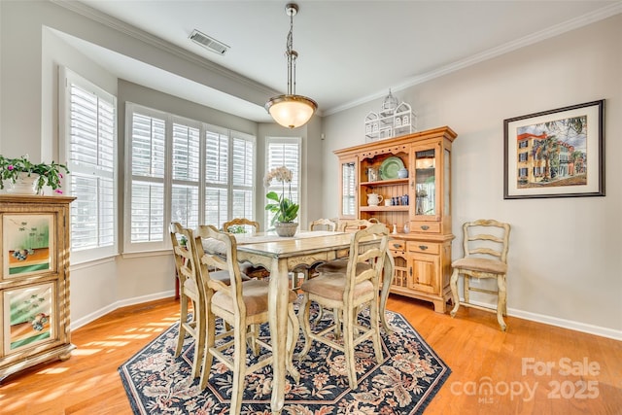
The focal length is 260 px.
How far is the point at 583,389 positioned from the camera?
5.59ft

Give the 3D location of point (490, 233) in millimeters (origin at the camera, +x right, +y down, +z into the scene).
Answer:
(2059, 301, 3021)

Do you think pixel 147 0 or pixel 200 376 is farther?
pixel 147 0

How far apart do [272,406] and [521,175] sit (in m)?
3.16

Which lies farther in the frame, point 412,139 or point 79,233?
point 412,139

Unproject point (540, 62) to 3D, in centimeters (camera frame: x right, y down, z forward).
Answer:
(238, -150, 273)

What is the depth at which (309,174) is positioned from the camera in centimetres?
457

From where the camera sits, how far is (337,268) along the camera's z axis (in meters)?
2.51

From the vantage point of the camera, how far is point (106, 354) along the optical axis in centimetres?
212

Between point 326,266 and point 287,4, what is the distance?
2411 mm

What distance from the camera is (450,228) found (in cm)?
327

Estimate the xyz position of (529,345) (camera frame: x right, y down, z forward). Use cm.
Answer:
(186, 118, 225)

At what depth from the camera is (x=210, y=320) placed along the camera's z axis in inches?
67.0

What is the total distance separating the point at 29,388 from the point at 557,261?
445cm

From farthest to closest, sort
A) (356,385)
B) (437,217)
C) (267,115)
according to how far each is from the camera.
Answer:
(267,115)
(437,217)
(356,385)

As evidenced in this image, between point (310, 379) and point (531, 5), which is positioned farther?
point (531, 5)

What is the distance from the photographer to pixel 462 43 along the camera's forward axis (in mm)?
2869

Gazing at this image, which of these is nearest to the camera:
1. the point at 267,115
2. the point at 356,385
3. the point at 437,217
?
the point at 356,385

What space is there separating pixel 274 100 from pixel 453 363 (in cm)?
251

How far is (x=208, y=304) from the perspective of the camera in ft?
5.56

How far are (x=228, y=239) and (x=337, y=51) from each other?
2.65 m

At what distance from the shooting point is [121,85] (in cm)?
312

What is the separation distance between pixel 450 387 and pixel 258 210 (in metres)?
3.51
